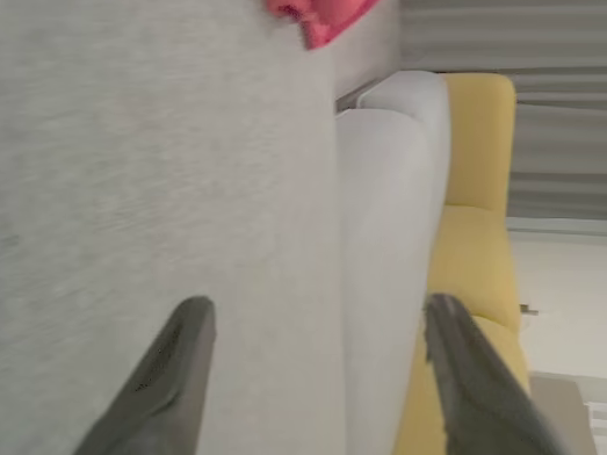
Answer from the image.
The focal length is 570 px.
am i right that pixel [306, 16] is further from camera than pixel [139, 122] Yes
distance pixel [306, 16] and pixel [308, 35]
In m, please. Leave out the unit. 0.03
How far away does pixel [542, 44] sit from the point where this was shot (m)? Leave out the unit. 3.37
